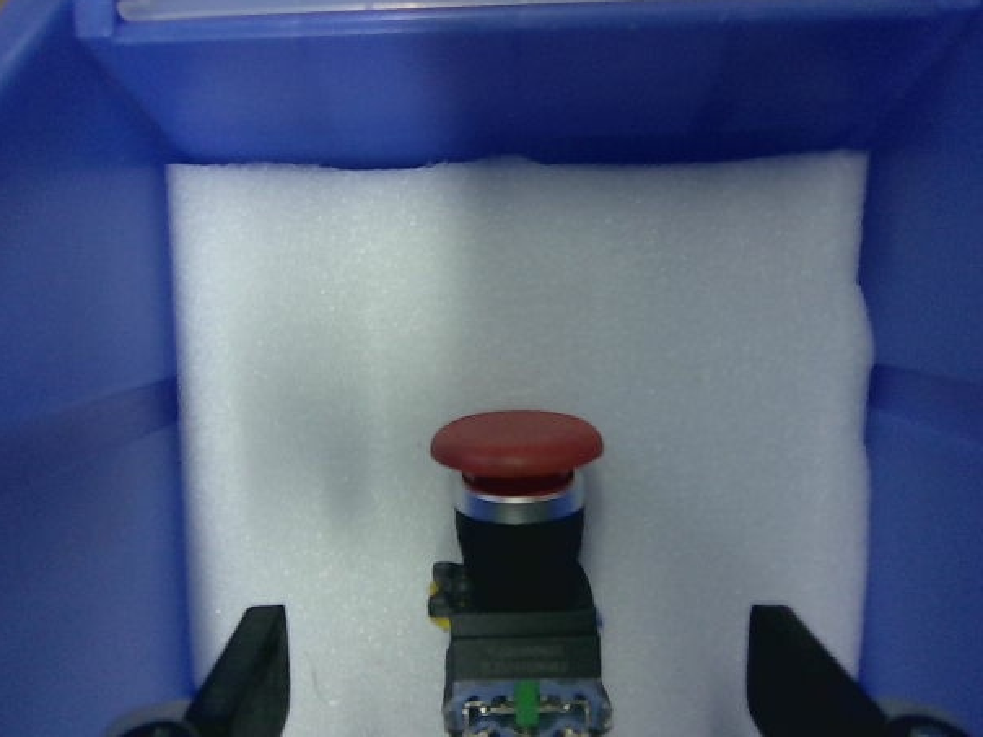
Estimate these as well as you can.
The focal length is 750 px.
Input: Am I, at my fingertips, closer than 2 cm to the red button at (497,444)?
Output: no
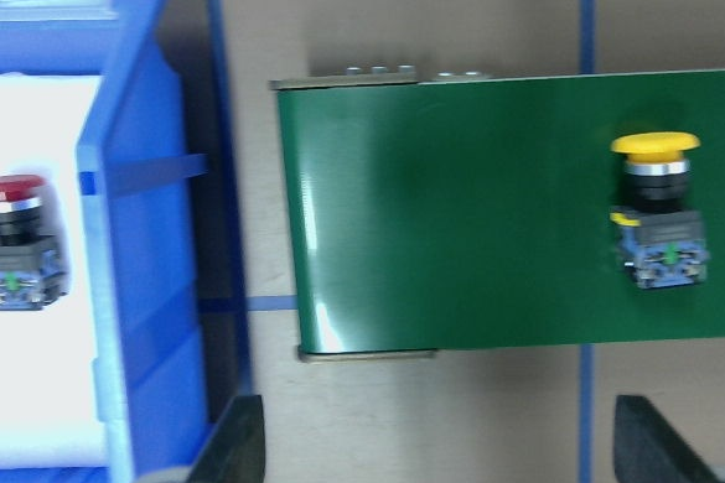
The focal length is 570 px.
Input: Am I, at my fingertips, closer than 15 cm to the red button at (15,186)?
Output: no
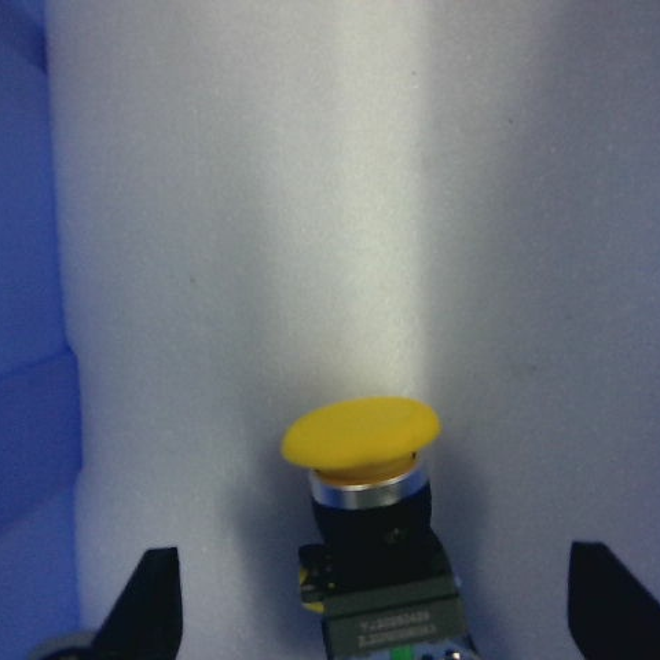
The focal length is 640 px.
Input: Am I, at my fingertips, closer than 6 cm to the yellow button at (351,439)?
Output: yes
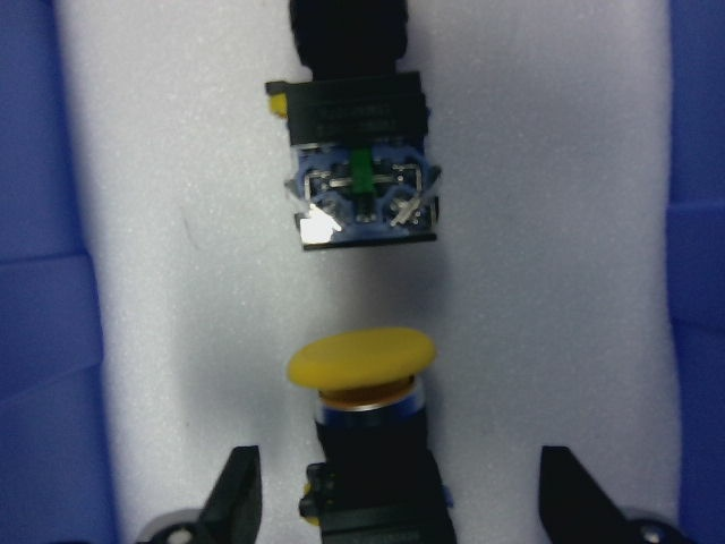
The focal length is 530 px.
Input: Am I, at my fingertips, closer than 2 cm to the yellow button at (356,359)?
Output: no
